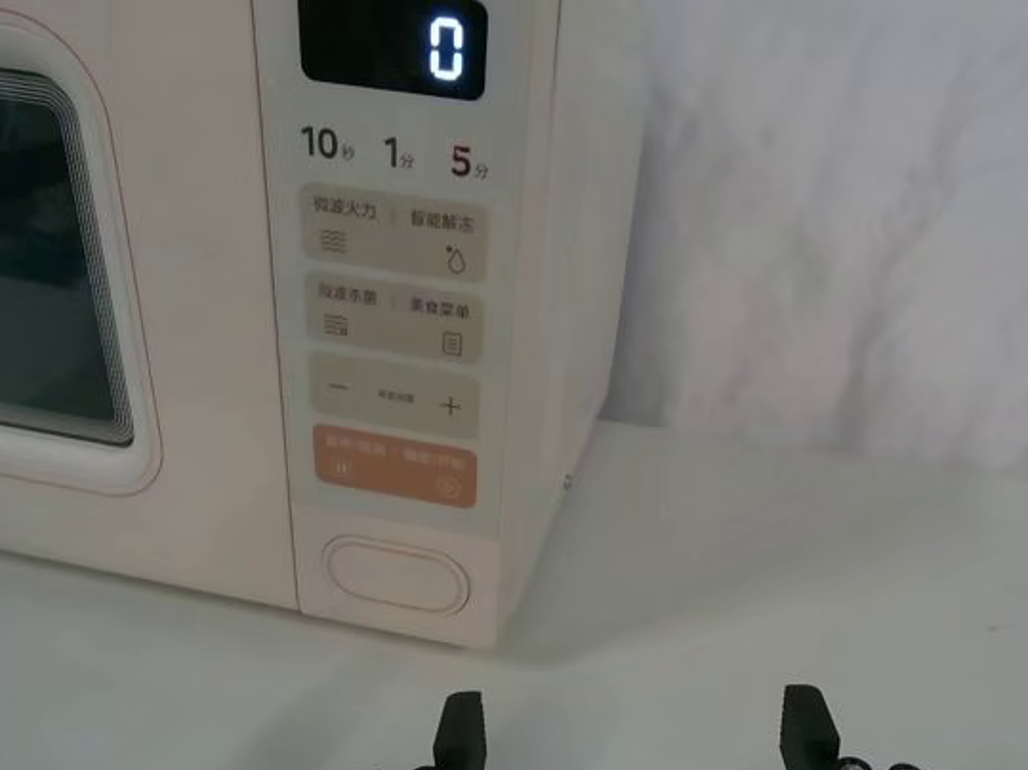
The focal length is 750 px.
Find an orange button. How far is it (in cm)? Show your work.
Pixel: (355, 458)
Endpoints: (315, 452), (478, 482)
Size in pixels = √((478 - 315)² + (482 - 452)²) = 166 px
Actual size ≈ 5.9 cm
Distance = focal length · actual size / size in pixels = 750 · 5.9 / 166 = 26.7 cm
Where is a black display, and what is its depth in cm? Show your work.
Pixel: (397, 46)
Endpoints: (302, 50), (485, 50)
Size in pixels = 485 - 302 = 183 px
Actual size ≈ 5.2 cm
Distance = focal length · actual size / size in pixels = 750 · 5.2 / 183 = 21.3 cm
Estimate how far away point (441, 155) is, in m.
0.212
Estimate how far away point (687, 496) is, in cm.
44.5
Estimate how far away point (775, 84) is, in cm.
50.7
